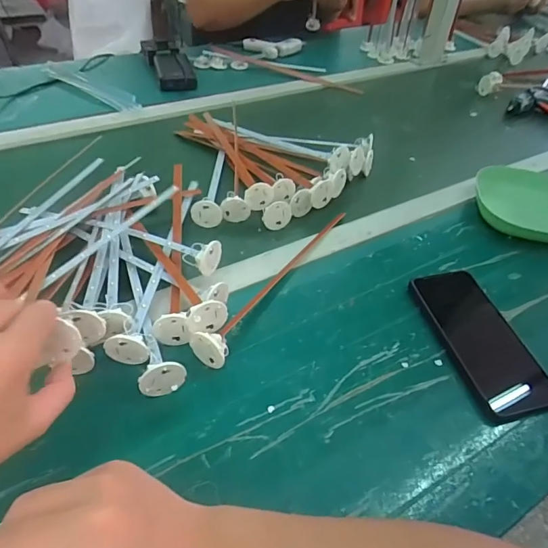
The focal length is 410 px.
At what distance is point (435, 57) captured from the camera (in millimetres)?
1075

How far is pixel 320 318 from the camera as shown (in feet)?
1.410

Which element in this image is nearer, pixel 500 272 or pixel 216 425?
pixel 216 425

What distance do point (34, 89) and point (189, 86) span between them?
29.6 centimetres

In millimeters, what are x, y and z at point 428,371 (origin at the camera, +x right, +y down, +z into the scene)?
(149, 93, 397)

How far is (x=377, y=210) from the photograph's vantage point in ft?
1.933

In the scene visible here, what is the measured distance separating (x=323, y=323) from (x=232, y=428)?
0.141m

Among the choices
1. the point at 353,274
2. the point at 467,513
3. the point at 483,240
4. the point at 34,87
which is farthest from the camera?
the point at 34,87

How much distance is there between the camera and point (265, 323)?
423 mm

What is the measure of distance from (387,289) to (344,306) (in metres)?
0.058

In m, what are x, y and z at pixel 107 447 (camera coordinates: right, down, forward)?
(-0.131, 0.137, 0.325)

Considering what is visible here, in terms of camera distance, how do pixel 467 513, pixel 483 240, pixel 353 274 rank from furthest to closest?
1. pixel 483 240
2. pixel 353 274
3. pixel 467 513

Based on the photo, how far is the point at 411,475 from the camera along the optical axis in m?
0.329

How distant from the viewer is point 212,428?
34.3 cm

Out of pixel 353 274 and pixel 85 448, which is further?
pixel 353 274

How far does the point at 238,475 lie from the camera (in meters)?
0.321

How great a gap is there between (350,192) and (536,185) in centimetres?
26.3

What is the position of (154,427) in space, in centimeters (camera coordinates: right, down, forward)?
(-9.8, 12.6, 34.0)

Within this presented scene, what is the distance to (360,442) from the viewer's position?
1.137ft

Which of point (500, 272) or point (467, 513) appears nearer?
point (467, 513)

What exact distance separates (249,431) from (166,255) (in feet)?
0.696

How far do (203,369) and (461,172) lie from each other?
20.11 inches

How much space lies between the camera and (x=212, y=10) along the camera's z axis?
3.658 ft
